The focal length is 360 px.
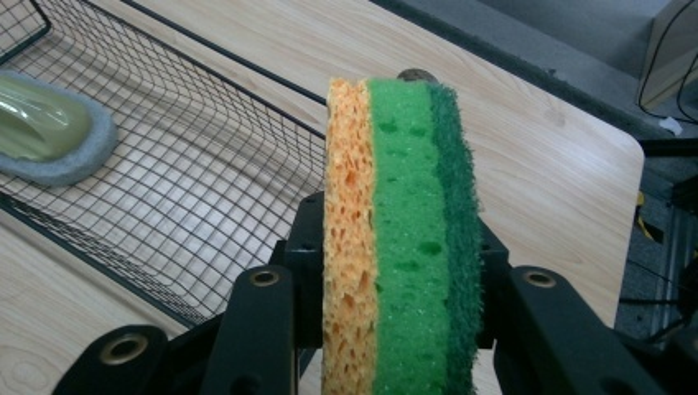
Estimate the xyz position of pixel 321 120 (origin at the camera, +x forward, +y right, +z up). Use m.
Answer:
(0.342, -0.025, 0.073)

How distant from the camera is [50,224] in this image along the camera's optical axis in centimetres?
27.0

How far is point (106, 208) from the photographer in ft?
0.918

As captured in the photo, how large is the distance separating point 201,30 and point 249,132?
13.8 centimetres

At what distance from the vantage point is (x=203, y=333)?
0.215 ft

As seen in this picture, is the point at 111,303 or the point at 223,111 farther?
the point at 223,111

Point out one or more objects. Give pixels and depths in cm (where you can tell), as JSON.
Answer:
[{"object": "black wire basket", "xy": [206, 204]}, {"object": "pale wooden worktop", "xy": [525, 148], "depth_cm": 36.5}, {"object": "sponge", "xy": [399, 239], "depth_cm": 6.3}]

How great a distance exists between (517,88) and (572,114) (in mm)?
66

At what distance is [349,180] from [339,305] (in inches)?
0.90

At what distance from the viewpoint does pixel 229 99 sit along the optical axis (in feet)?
1.101

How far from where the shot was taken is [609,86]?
1.325 meters

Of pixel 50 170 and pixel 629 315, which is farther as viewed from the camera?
pixel 629 315

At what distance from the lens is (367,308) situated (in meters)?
0.061

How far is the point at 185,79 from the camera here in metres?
0.339

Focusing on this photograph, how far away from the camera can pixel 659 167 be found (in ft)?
4.208

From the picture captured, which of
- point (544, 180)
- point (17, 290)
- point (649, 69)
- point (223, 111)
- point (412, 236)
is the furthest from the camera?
point (649, 69)

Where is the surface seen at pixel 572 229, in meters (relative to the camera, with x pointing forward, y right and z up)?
(0.333, 0.209, -0.030)

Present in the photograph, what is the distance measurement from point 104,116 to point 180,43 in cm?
11.5
